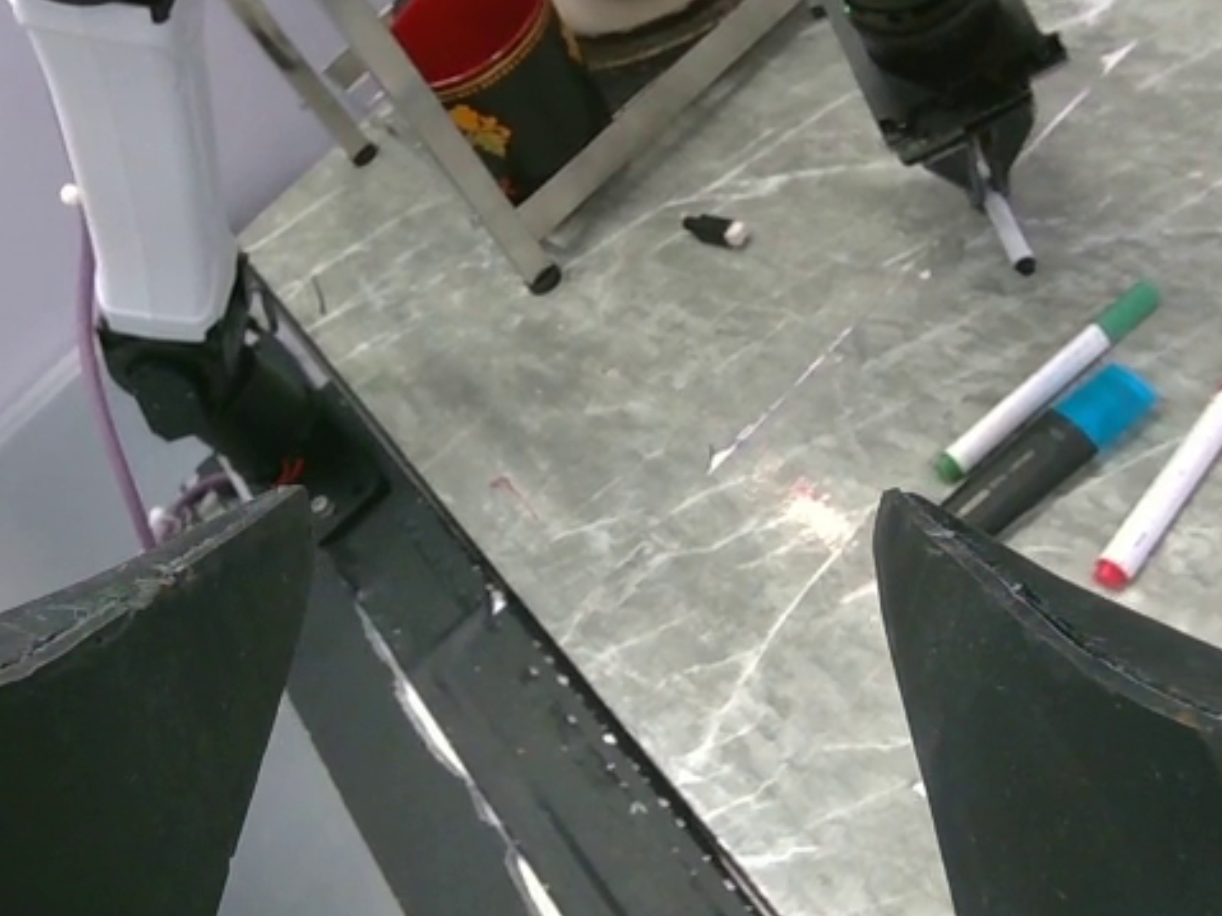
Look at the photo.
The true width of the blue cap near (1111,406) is 0.032 m.
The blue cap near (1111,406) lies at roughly 0.405 m from the camera.
